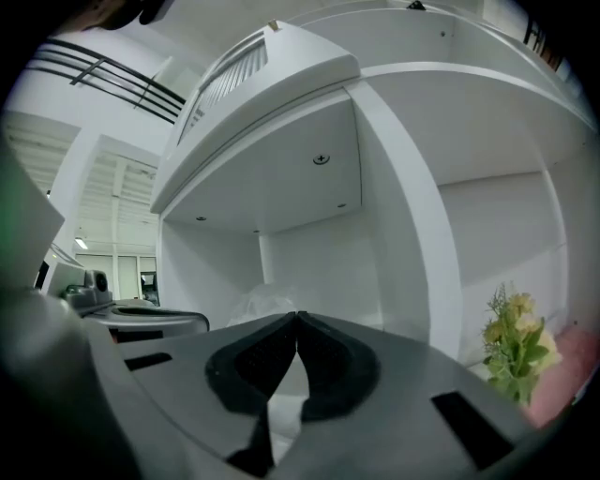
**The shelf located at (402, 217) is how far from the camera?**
6 cm

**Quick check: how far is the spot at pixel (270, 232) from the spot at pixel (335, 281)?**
18 cm

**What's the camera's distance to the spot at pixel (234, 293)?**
25 cm

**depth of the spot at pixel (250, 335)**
7 cm

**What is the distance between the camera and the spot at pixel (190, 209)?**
15 cm

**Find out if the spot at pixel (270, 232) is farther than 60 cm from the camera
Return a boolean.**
False

